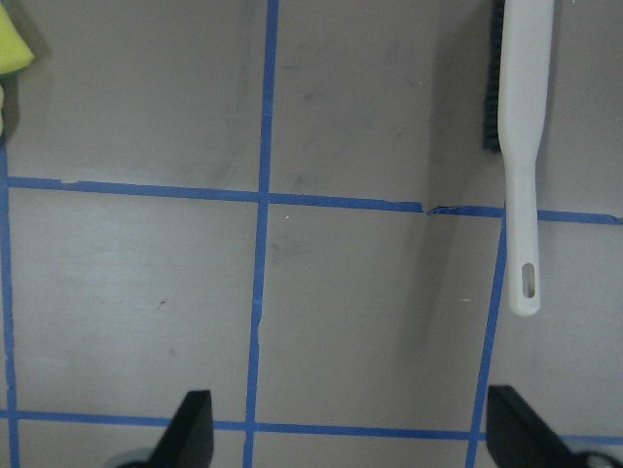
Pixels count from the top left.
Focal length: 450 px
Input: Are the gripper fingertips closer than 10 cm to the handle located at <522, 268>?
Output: No.
